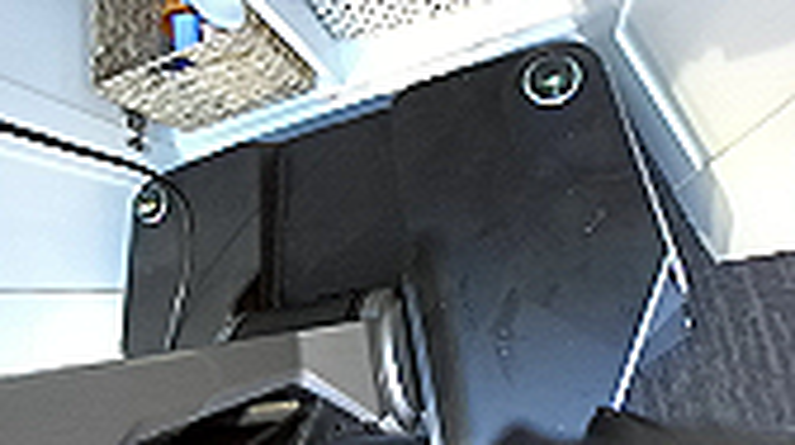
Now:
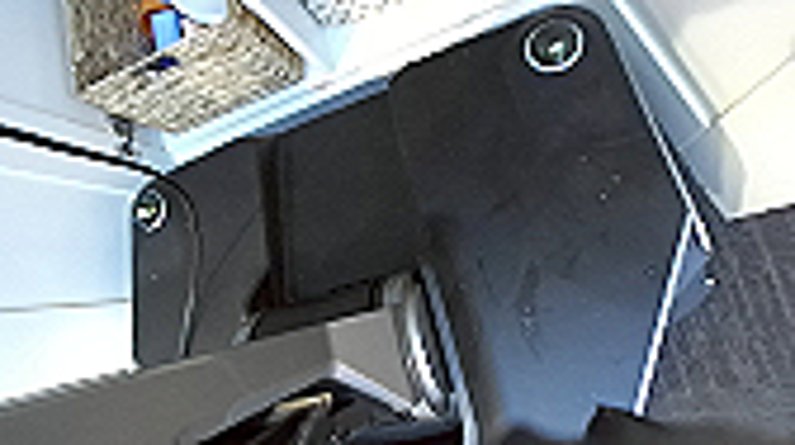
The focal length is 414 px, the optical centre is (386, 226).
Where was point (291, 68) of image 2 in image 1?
[300, 78]
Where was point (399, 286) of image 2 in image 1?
[380, 301]
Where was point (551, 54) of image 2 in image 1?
[546, 87]
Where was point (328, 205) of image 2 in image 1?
[323, 215]
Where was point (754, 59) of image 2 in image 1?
[743, 108]
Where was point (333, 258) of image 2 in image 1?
[322, 266]
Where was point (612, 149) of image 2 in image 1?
[600, 184]
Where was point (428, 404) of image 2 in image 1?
[394, 419]
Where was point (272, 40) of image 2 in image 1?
[284, 50]
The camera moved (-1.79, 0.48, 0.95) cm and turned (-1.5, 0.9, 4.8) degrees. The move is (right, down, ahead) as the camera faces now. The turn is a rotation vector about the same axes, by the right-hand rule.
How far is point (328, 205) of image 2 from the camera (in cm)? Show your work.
Same point in image 1: (323, 215)
Lens distortion: small
Corrected for the turn = (323, 215) rotated by (1.5, -0.9, -4.8) degrees = (315, 210)
Parallax in x = 315 − 328 = -13 px
Pixels from centre = 315 − 386 = -71 px
Depth = (focal length × move right − pixels from centre × move ahead) ÷ parallax = (414 × (-1.79) − (-71) × 0.95) ÷ (-13) = (-741.06 − (-67.45)) ÷ (-13) = -673.61 ÷ (-13) = 51.8 cm
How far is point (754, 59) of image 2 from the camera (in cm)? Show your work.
Same point in image 1: (743, 108)
Lens distortion: small
Corrected for the turn = (743, 108) rotated by (1.5, -0.9, -4.8) degrees = (723, 69)
Parallax in x = 723 − 754 = -31 px
Pixels from centre = 723 − 386 = 337 px
Depth = (focal length × move right − pixels from centre × move ahead) ÷ parallax = (414 × (-1.79) − 337 × 0.95) ÷ (-31) = (-741.06 − 320.15) ÷ (-31) = -1061.21 ÷ (-31) = 34.2 cm
